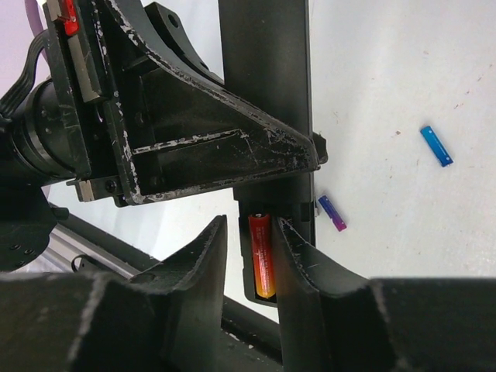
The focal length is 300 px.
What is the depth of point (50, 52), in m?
0.13
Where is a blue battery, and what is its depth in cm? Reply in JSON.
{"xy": [436, 146], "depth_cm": 29.5}
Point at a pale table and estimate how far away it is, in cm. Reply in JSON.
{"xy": [387, 77], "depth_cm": 32.7}
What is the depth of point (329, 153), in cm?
35.0
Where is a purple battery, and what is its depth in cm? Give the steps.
Pixel: (332, 214)
Edge pixels: (321, 196), (343, 229)
Apparent size = √((343 - 321)² + (229 - 196)²) = 40 px
True size ≈ 4.4 cm
Depth = focal length · true size / apparent size = 300 · 4.4 / 40 = 33.0 cm
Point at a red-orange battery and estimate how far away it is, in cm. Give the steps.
Pixel: (262, 260)
Edge pixels: (258, 213), (265, 298)
Apparent size = √((265 - 258)² + (298 - 213)²) = 85 px
True size ≈ 4.4 cm
Depth = focal length · true size / apparent size = 300 · 4.4 / 85 = 15.5 cm
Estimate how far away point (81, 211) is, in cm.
54.7
